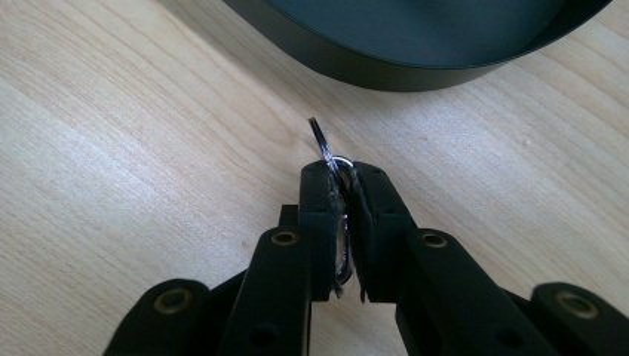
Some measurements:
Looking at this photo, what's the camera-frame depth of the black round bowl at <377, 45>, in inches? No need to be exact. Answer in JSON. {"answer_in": 5}
